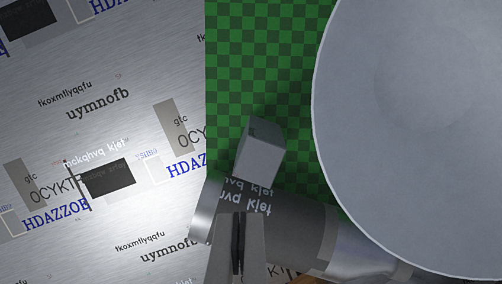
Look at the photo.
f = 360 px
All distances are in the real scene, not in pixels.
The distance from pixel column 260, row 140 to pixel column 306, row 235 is 92 mm.
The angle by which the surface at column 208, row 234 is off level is 16°.
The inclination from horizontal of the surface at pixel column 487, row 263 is 80°.
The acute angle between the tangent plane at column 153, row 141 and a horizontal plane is 0°.
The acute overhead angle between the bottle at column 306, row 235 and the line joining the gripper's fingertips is 20°.
